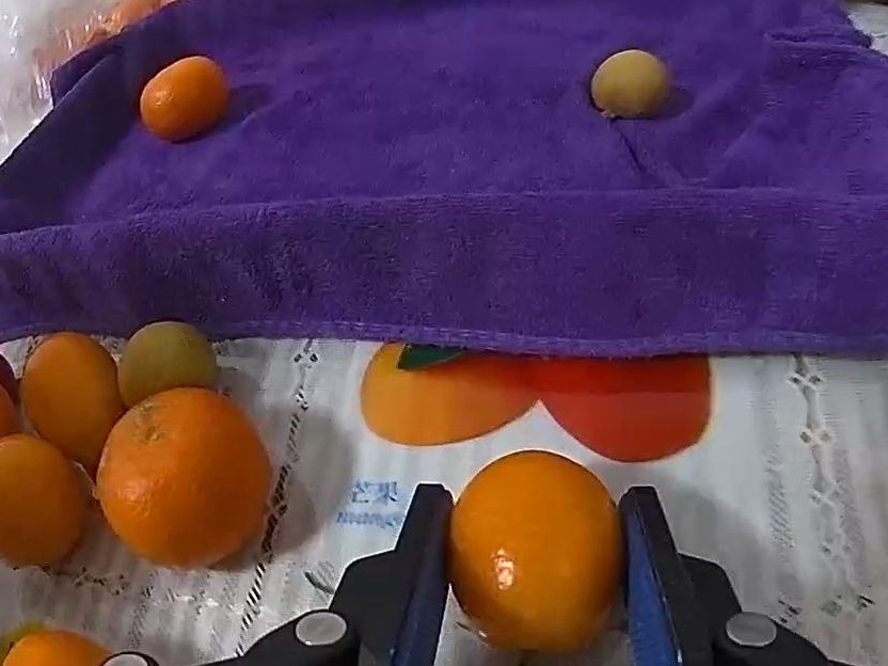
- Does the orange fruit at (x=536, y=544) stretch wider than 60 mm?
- No
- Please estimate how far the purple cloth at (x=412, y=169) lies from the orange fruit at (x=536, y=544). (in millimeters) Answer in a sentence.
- In the real scene, the purple cloth at (x=412, y=169) and the orange fruit at (x=536, y=544) are separated by 147 mm, point to point.
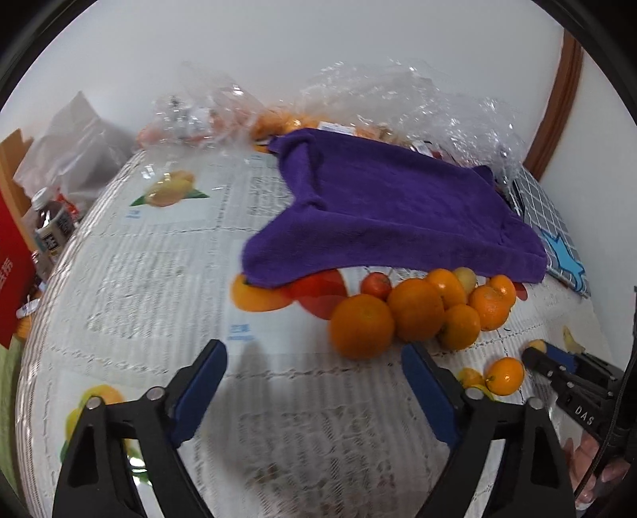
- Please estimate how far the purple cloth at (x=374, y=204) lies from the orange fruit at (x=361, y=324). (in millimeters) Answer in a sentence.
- In the real scene, the purple cloth at (x=374, y=204) and the orange fruit at (x=361, y=324) are separated by 167 mm, point to point.
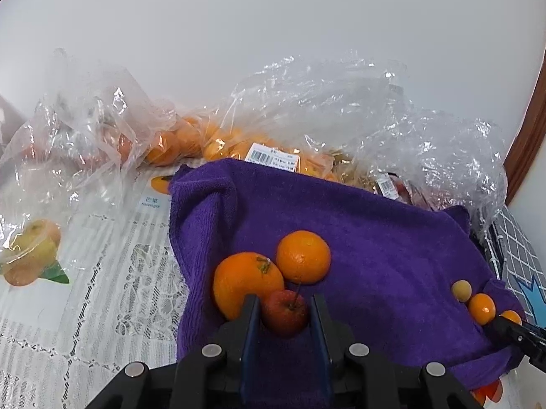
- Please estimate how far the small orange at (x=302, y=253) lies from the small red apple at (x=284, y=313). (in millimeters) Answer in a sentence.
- In the real scene, the small orange at (x=302, y=253) and the small red apple at (x=284, y=313) are separated by 72 mm, point to point.
